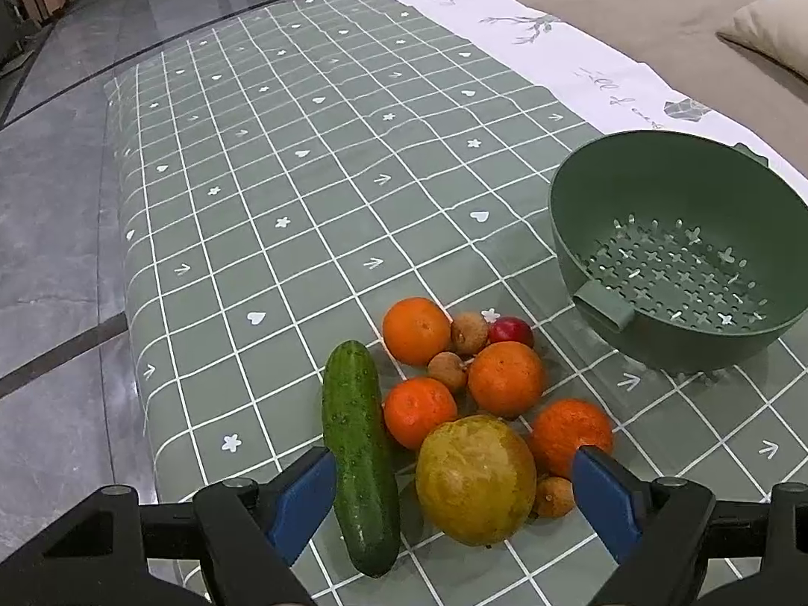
Is the breadth of the yellow-green pomelo at 475,478 smaller than 0.1 m? yep
Looking at this photo, is the yellow-green pomelo at 475,478 or the green colander at 688,248 farther from where the picture was taken? the green colander
What is the distance between the camera and the cucumber at 359,454? Round it. approximately 0.30 m
What is the distance between the camera and the red fruit at 511,332? Round it. approximately 0.35 m
